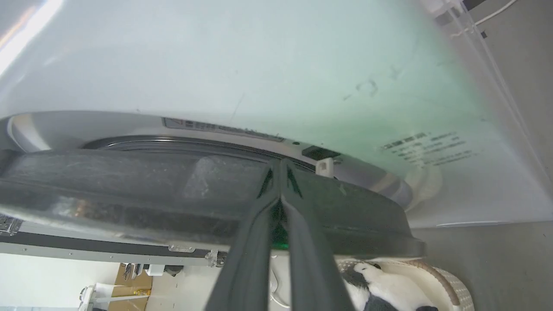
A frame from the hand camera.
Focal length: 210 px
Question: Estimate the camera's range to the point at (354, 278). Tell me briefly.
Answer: Maybe 49.2cm.

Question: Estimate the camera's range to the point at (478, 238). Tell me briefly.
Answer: Maybe 41.6cm.

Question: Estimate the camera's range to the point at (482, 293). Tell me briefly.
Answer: Maybe 38.5cm.

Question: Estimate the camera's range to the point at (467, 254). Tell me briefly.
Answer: Maybe 42.3cm.

